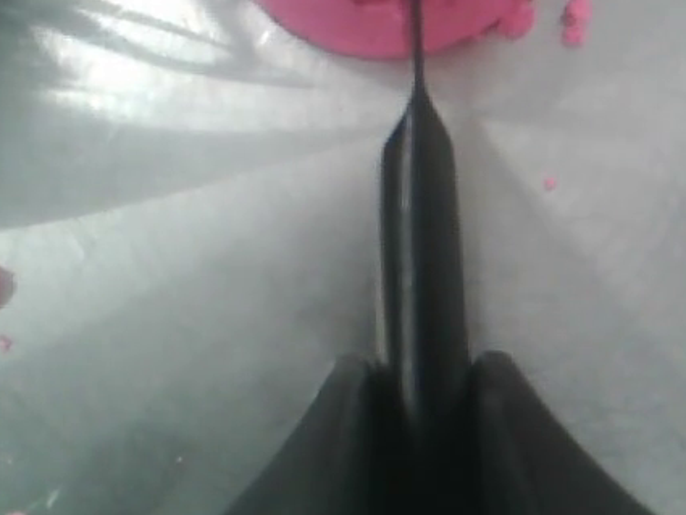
Depth of pixel (86, 65) from the viewer? 5.8 inches
Work out whether pixel (589, 299) or pixel (397, 446) is the more distant one. Pixel (589, 299)
what depth is pixel (259, 92) at 5.7 inches
